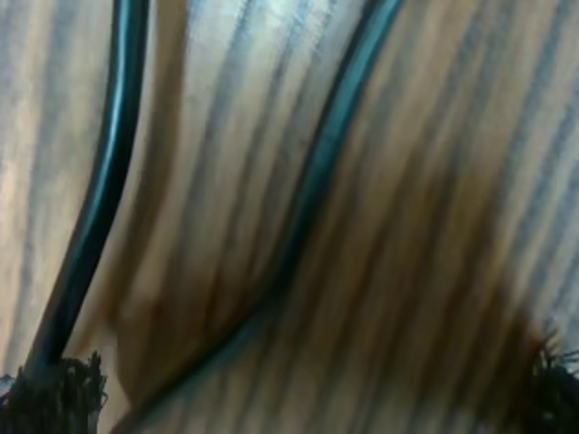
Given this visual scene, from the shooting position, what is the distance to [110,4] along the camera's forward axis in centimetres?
9.0

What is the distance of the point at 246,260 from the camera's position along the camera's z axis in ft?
0.329

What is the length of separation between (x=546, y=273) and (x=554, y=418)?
0.021m

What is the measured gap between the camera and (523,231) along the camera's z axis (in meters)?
0.089

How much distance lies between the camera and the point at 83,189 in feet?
0.335

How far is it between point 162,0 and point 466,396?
3.16 inches

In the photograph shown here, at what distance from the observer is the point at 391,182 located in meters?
0.090

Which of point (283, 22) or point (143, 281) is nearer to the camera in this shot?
point (283, 22)

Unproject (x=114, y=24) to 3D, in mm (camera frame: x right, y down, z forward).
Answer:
(-26, -29, 89)

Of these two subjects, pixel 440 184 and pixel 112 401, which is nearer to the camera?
pixel 440 184

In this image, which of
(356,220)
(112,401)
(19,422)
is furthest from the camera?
(112,401)

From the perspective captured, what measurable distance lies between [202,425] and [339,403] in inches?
1.06

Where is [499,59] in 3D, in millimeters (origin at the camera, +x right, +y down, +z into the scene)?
(30, -22, 81)

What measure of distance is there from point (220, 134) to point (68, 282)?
0.035 meters

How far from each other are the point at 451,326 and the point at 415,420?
0.019 metres

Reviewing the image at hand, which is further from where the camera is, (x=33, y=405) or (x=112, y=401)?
(x=112, y=401)

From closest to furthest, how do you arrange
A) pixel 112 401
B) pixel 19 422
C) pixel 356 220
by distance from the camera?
pixel 19 422 → pixel 356 220 → pixel 112 401

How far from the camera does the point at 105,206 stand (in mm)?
98

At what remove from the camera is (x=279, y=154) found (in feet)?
0.304

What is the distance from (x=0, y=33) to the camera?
9.6cm

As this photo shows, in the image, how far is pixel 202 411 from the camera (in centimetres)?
11.3

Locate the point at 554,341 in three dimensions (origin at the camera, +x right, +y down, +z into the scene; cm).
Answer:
(4.2, 2.0, 9.4)
